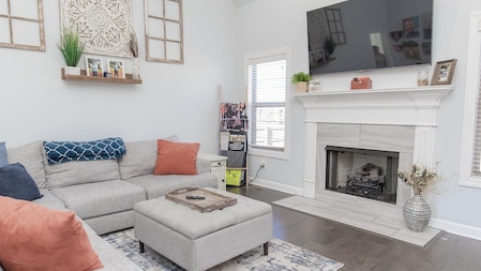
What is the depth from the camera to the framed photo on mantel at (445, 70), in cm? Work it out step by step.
Edge pixels: (430, 85), (457, 60)
True span across the view ≈ 35.5 cm
Apparent span = √((457 - 430)² + (85 - 60)²) = 37 px
Focal length ≈ 310 px
Distance from the camera = focal length · true span / apparent span = 310 · 35.5 / 37 = 297.4 cm
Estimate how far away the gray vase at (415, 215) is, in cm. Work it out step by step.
Edge pixels: (417, 194), (417, 232)
True span across the view ≈ 37.0 cm
Apparent span = 232 - 194 = 38 px
Distance from the camera = focal length · true span / apparent span = 310 · 37.0 / 38 = 301.8 cm
